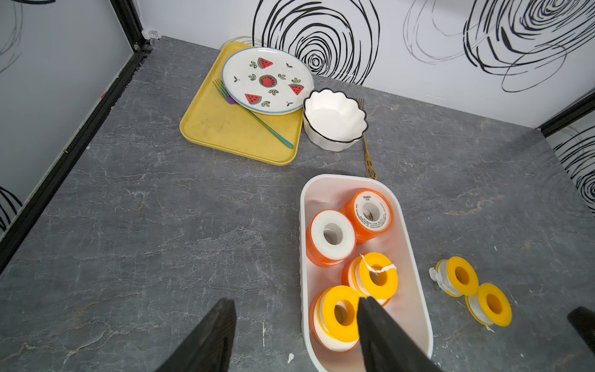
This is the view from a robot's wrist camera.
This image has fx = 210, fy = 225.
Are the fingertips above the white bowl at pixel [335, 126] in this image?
No.

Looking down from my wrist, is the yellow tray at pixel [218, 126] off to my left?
Yes.

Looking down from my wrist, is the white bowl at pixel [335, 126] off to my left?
No.

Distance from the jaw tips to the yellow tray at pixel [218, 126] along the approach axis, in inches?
Approx. 14.0 in.

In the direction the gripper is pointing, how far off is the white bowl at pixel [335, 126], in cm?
Approx. 41.4 cm.

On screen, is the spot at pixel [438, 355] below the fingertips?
Yes.

